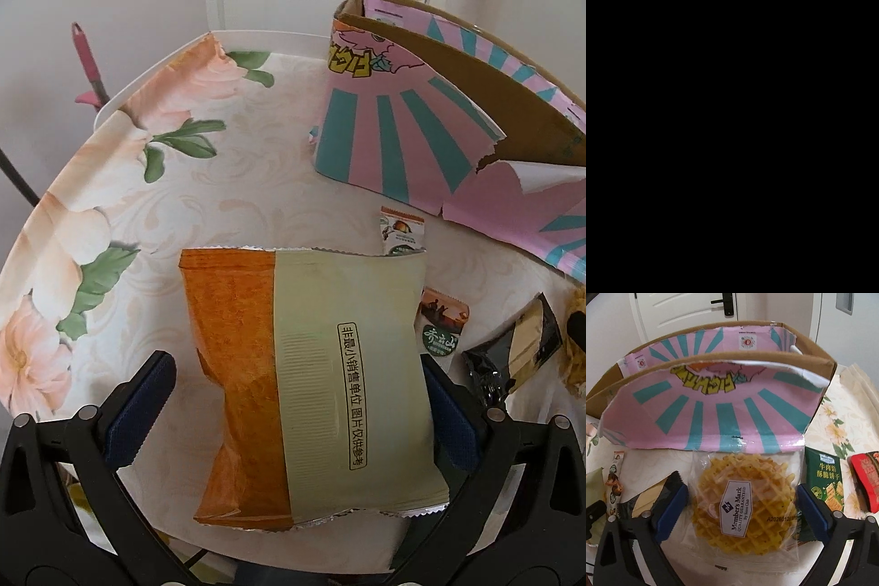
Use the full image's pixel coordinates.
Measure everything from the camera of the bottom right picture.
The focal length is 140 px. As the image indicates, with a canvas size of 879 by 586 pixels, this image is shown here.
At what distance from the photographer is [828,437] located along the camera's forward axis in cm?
14.6

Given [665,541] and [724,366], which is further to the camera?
[665,541]

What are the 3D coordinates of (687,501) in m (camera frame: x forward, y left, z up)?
(0.113, 0.042, -0.056)

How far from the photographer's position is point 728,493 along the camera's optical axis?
0.314ft

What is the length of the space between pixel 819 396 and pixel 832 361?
3.0 centimetres

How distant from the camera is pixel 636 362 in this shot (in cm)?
21.3

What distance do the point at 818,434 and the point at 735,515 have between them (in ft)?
0.454

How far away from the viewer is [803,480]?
4.76 inches

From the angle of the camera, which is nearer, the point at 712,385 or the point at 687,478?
the point at 712,385

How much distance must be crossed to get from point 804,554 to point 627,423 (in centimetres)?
22.2

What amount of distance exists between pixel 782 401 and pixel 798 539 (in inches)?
4.56

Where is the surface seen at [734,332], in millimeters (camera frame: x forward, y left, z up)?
(174, 1, 174)

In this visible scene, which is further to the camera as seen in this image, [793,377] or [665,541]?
[665,541]

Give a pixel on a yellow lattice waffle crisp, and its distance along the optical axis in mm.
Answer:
(740, 505), 89 mm

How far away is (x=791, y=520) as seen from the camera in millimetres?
81

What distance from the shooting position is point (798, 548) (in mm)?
83

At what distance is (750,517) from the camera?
0.276 ft

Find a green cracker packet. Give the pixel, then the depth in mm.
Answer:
(826, 473), 108 mm

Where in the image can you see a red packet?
(872,484)

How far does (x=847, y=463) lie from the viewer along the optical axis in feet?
0.399
